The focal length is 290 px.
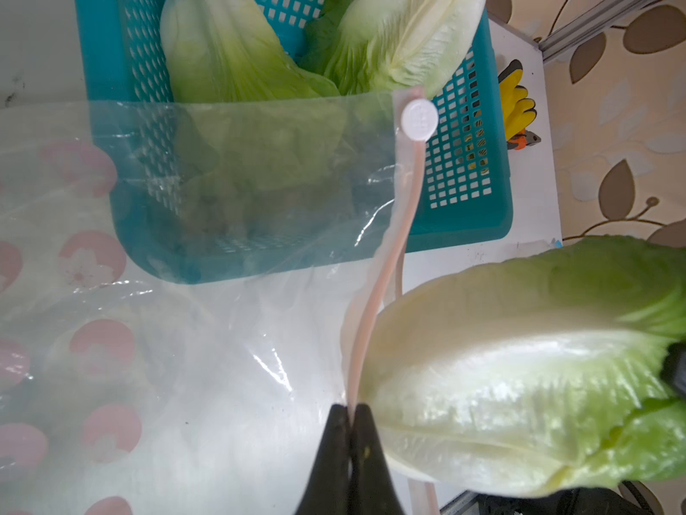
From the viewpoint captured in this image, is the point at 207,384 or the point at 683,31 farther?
the point at 683,31

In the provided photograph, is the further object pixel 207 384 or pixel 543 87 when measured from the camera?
pixel 543 87

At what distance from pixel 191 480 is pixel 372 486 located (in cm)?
21.8

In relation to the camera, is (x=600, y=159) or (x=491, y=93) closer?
(x=491, y=93)

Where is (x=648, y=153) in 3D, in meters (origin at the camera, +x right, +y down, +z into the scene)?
(0.578, -0.183, 0.521)

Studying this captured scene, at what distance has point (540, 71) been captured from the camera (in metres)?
0.592

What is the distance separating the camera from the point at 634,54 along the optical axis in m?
0.530

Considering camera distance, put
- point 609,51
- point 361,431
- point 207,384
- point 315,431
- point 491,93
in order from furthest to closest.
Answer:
point 609,51 → point 491,93 → point 315,431 → point 207,384 → point 361,431

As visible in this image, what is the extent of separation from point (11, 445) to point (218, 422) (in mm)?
110

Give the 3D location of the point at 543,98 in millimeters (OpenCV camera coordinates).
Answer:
(420, -312, 586)

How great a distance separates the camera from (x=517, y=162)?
51.7 centimetres

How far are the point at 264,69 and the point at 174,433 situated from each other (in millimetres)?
249

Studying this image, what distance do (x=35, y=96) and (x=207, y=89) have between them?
124 mm

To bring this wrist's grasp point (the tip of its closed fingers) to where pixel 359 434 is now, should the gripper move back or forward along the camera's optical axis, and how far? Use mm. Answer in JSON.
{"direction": "back", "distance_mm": 18}

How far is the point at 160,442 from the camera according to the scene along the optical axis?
207 millimetres

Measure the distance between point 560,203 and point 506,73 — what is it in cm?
34.3

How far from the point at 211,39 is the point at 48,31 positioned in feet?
0.426

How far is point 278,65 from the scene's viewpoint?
203 millimetres

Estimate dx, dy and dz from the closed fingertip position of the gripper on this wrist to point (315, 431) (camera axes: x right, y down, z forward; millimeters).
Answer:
(-27, 95, 162)

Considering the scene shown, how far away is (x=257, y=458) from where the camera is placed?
23.5 centimetres

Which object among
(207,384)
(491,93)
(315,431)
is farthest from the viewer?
(491,93)

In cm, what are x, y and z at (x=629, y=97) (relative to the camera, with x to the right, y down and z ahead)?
(55.9, -29.2, 54.0)

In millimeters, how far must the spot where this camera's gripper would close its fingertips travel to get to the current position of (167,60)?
241

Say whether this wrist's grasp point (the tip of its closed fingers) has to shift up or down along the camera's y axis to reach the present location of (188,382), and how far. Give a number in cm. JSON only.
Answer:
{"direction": "down", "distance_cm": 3.6}

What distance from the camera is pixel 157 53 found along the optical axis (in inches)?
7.96

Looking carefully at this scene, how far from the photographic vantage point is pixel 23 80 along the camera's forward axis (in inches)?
8.08

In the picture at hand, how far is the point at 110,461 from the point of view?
19.3cm
